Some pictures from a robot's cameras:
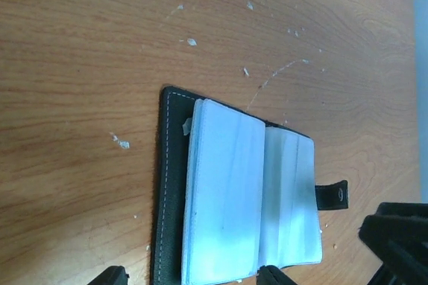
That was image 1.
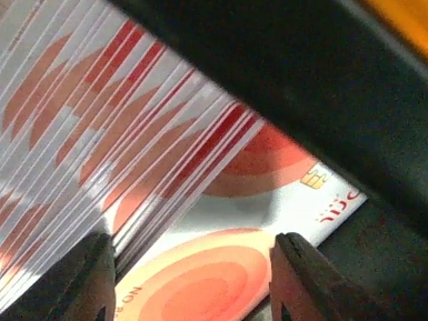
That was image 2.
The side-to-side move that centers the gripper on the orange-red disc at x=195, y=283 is 0.001 m right.
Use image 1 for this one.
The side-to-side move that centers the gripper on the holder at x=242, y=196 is 0.029 m right.
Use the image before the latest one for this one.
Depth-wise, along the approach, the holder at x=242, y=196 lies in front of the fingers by 0.077 m.
